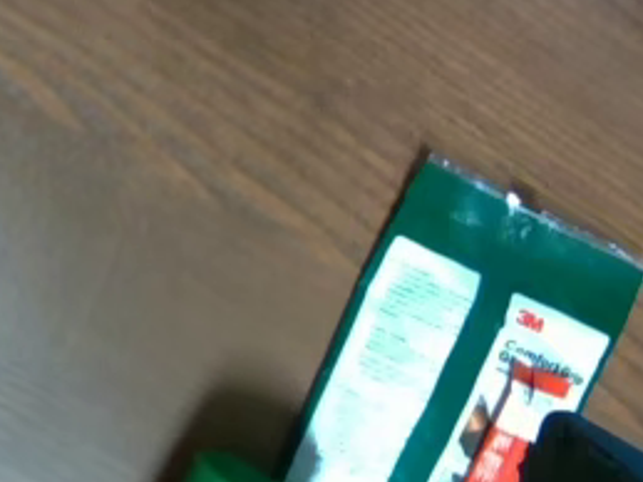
depth at point (388, 252) - 42.3 centimetres
point (343, 403) observed depth - 41.7 centimetres
depth of point (269, 53) - 39.9 centimetres
point (621, 359) observed depth - 48.0 centimetres
distance from camera to point (328, 162) - 41.4 centimetres
3D dist point (328, 162) to point (343, 403) - 12.0 centimetres
